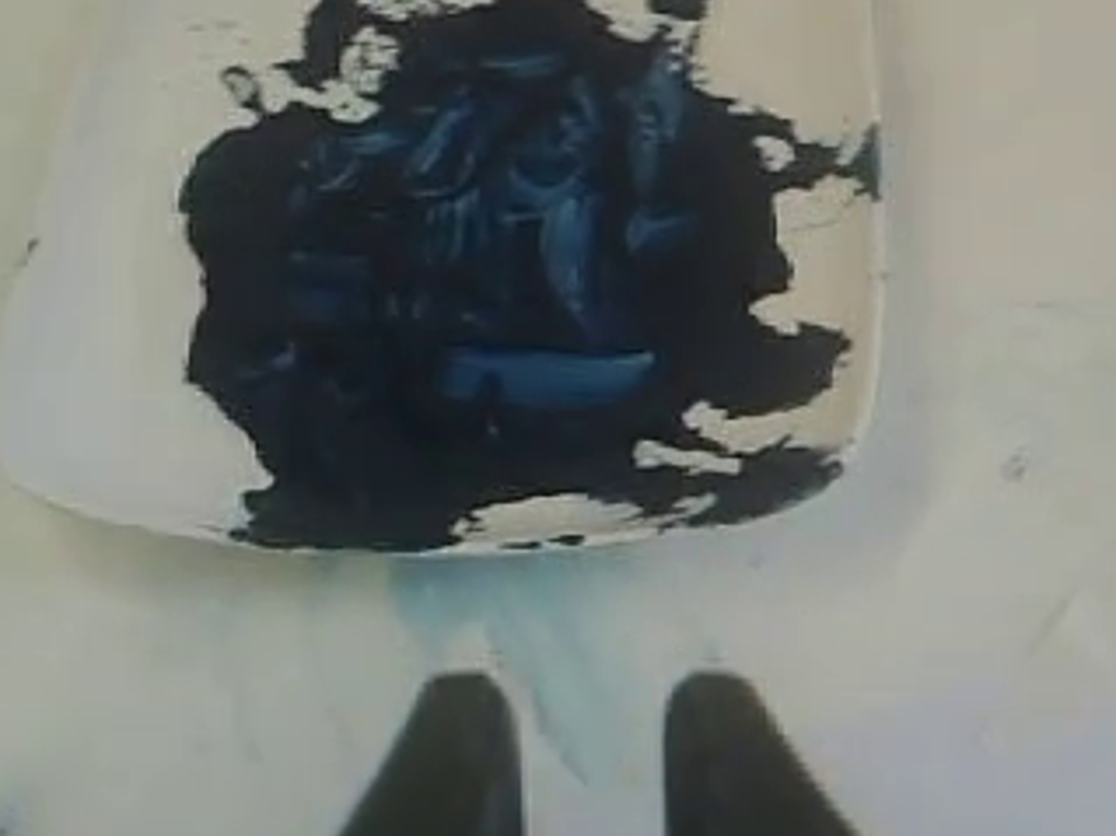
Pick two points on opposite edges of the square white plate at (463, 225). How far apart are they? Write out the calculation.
Physical span ≈ 24.3 cm
Edges: (41, 223), (880, 213)
Span in the image = √((880 − 41)² + (223 − 213)²) = 839 px
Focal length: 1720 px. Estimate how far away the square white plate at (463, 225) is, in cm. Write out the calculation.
Distance = focal length × physical span / span in the image = 1720 × 24.3 / 839 = 49.8 cm
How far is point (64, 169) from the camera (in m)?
0.518
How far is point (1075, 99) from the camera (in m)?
0.519
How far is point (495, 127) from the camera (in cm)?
52.3
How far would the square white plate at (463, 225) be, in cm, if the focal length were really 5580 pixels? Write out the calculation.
Distance = focal length × physical span / span in the image = 5580 × 24.3 / 839 = 161.6 cm
